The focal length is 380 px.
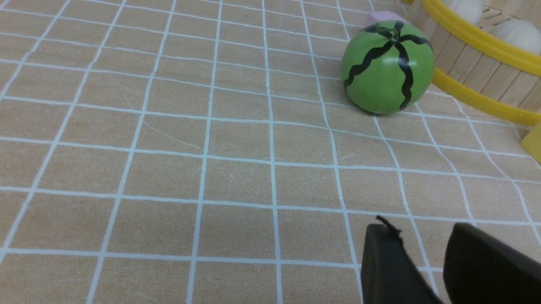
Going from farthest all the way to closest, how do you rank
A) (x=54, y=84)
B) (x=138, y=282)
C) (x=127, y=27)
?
(x=127, y=27) → (x=54, y=84) → (x=138, y=282)

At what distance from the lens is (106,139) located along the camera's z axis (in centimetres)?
25.9

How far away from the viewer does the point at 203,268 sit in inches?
8.27

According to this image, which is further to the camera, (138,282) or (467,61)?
(467,61)

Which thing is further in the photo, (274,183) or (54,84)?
(54,84)

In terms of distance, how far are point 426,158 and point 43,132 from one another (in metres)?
0.281

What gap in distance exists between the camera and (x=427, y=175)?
29.3cm

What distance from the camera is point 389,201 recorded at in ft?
0.883

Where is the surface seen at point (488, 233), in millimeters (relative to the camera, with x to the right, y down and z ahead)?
(151, 54, 268)

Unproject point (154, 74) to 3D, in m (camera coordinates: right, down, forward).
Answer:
(-0.097, -0.068, 0.316)

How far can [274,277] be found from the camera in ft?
0.704

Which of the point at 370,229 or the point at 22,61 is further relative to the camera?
the point at 22,61

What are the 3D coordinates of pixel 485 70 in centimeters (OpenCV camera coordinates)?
(19.8, -8.0, 35.6)

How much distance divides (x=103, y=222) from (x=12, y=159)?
7.5cm

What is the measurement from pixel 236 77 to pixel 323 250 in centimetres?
17.6

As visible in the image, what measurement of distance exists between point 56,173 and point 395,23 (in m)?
0.264

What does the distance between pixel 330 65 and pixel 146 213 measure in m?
0.239

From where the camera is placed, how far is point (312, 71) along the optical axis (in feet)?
1.207

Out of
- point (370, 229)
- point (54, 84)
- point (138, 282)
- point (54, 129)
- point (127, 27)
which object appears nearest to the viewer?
point (370, 229)

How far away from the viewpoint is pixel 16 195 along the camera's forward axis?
21.9 centimetres

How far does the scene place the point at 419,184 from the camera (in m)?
0.285

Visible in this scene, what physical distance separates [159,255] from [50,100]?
149 mm

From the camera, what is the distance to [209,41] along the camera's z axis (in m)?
0.369
